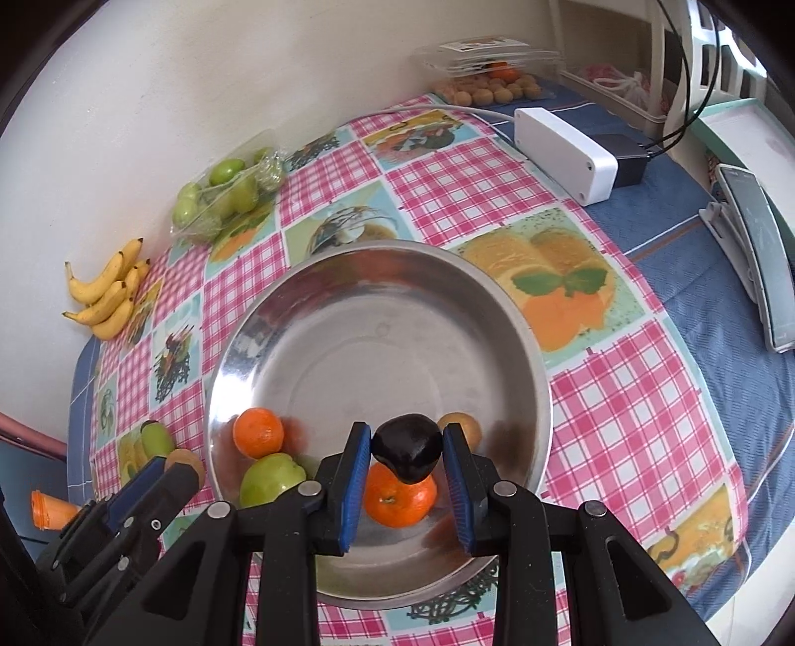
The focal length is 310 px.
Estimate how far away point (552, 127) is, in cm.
18.4
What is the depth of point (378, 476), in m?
0.146
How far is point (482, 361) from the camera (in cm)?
18.0
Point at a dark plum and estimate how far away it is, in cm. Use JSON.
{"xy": [408, 447], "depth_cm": 11.5}
